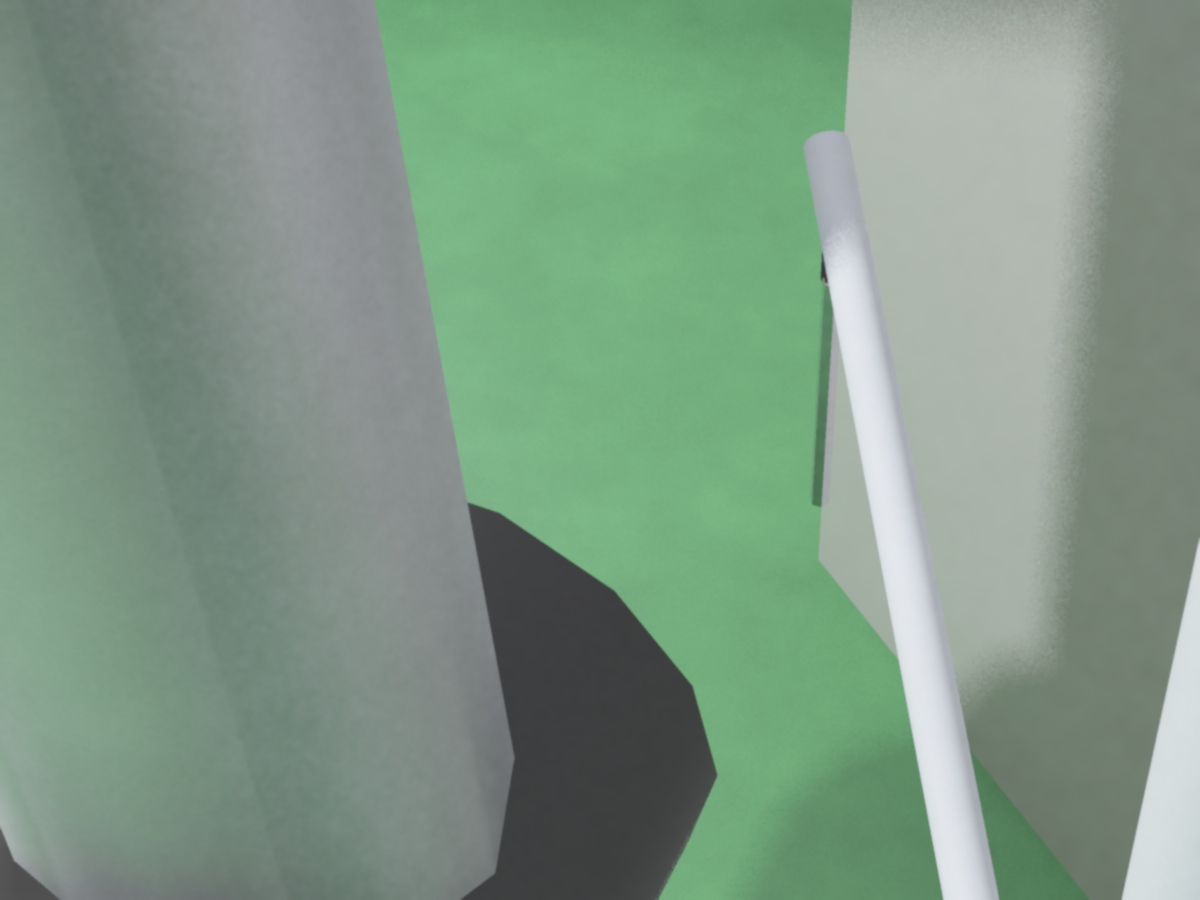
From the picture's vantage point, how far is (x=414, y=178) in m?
0.873

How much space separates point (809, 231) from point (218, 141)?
55.2 centimetres

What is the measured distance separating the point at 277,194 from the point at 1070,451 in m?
0.312

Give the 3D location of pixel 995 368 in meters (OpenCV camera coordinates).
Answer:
(0.091, -0.019, 0.617)

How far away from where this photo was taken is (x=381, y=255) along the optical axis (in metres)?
0.349

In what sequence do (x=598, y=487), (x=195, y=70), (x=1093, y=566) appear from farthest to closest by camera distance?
1. (x=598, y=487)
2. (x=1093, y=566)
3. (x=195, y=70)

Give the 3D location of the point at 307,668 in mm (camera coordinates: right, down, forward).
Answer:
(-41, 31, 373)

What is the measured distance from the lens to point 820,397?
40.2cm

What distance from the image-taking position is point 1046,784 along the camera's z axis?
67.3 centimetres

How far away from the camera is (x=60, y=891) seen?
412 mm

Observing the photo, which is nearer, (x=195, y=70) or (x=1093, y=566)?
(x=195, y=70)

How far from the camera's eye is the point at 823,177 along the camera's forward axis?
0.374 metres

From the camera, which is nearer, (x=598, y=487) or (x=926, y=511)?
(x=926, y=511)

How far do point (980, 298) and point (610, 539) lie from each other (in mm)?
183

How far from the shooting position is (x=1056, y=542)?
24.43 inches

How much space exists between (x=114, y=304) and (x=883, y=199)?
345 mm

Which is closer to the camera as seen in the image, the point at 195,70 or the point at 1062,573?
the point at 195,70

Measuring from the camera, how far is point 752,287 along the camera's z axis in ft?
2.735

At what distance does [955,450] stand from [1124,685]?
0.073 m

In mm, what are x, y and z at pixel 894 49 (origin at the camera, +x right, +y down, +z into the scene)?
(67, -91, 605)

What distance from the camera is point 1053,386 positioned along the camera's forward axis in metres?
0.595

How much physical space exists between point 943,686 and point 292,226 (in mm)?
100

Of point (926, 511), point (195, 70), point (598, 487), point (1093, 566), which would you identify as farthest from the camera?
point (598, 487)
